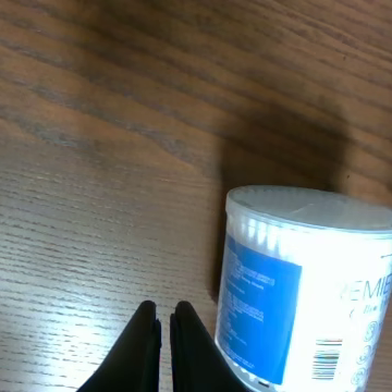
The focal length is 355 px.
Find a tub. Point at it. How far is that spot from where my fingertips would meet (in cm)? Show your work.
Where the fingertips would meet: pixel (157, 321), depth ≈ 9.5 cm
Tub: pixel (306, 294), depth ≈ 14.9 cm
Ahead = object depth - fingertip depth = 14.9 - 9.5 = 5.4 cm
Right of the fingertips ≈ 6.2 cm
Down from the fingertips ≈ 0.8 cm
Distance = sqrt(ahead^2 + right^2 + down^2) = sqrt(5.4^2 + 6.2^2 + 0.8^2) = 8.3 cm
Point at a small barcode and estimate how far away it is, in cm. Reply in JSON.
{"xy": [331, 359], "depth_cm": 15.4}
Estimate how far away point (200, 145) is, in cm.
19.2
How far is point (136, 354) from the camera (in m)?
0.068
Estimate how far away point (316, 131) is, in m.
0.204
